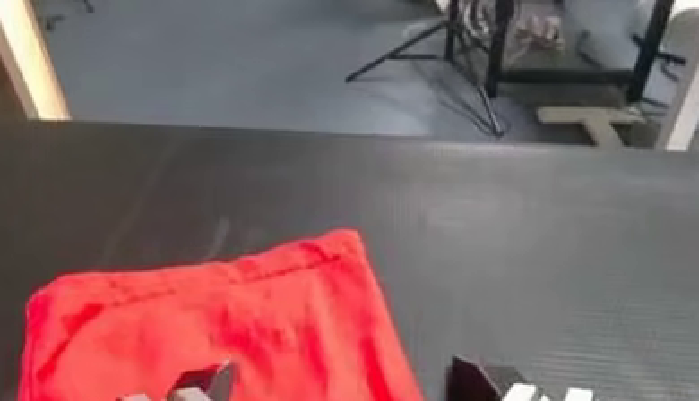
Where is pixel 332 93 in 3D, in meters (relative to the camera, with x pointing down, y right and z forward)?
(-0.380, -0.065, 2.148)

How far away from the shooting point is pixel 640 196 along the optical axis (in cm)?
30.9

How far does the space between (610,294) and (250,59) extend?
7.549 feet

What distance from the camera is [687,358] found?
0.228 m

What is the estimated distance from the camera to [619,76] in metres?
2.131

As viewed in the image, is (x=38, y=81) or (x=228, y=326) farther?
(x=38, y=81)

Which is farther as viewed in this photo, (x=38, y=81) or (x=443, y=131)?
(x=443, y=131)

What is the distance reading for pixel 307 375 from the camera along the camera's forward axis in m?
0.216

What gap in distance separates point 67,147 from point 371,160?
18.3cm

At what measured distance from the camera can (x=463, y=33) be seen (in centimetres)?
200.1

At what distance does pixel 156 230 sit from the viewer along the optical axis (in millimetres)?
287

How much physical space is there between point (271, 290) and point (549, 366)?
113mm

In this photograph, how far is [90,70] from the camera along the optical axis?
7.789 feet

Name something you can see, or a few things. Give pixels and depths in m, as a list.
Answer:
- rumpled red sleeve (224, 317): 0.234 m

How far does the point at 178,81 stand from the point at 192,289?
218.1cm

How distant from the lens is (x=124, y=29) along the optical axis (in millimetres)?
2704

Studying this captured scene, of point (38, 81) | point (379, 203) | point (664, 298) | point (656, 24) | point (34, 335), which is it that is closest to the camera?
point (34, 335)

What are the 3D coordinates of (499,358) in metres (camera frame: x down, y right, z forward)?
(0.061, 0.057, 0.227)
